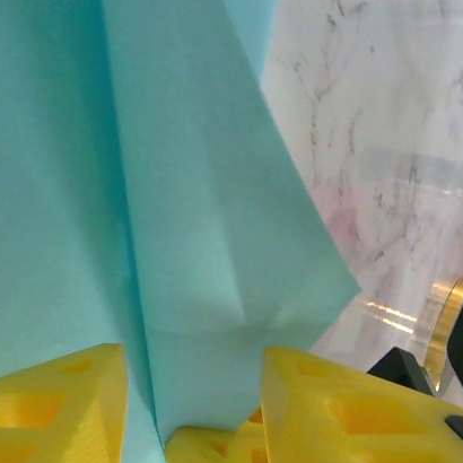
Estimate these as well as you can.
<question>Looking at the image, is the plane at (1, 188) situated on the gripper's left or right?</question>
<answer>Left</answer>
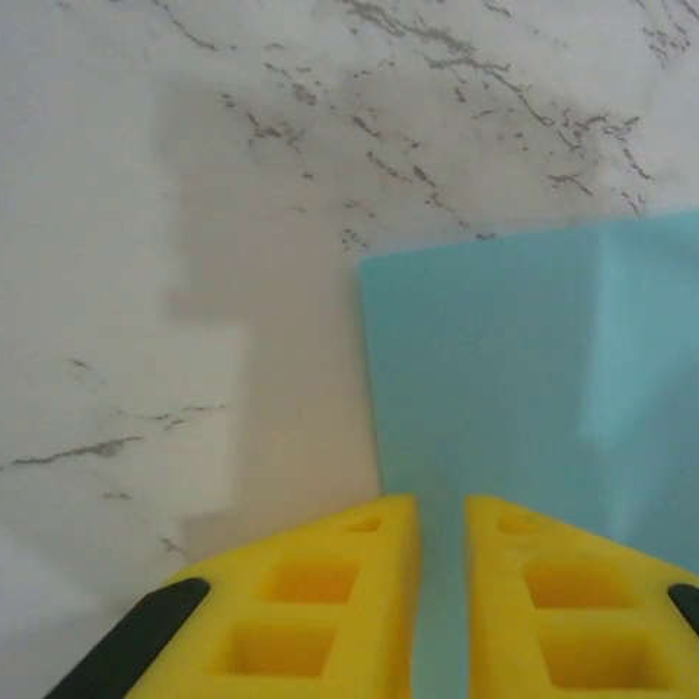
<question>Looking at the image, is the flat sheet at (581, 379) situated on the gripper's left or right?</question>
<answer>Right</answer>
